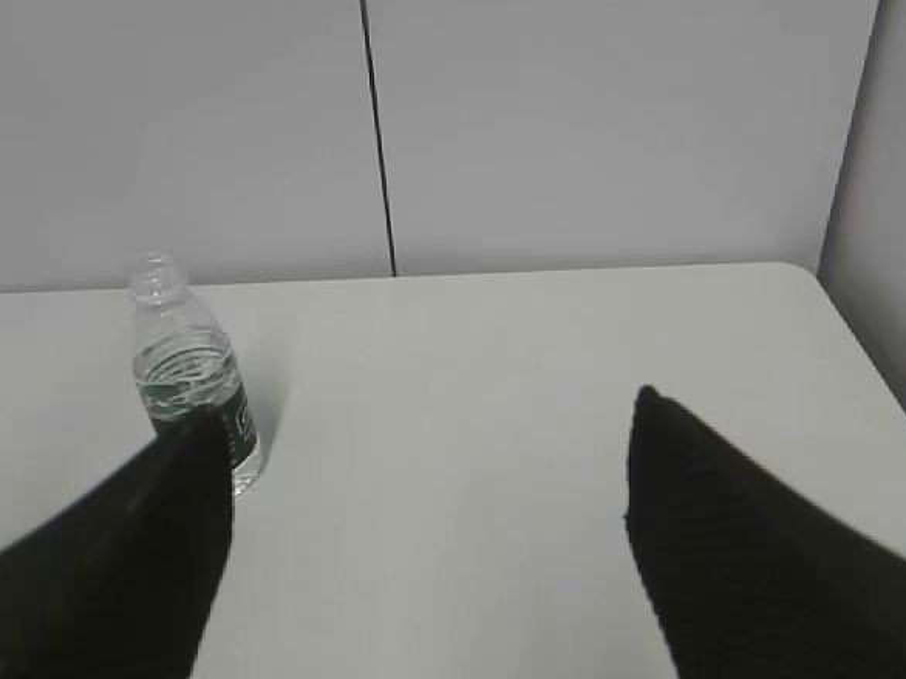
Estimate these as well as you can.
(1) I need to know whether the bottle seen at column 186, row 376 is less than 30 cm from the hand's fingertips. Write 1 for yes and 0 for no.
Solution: 0
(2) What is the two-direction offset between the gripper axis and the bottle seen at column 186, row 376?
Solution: left 14.1 cm, then down 16.8 cm
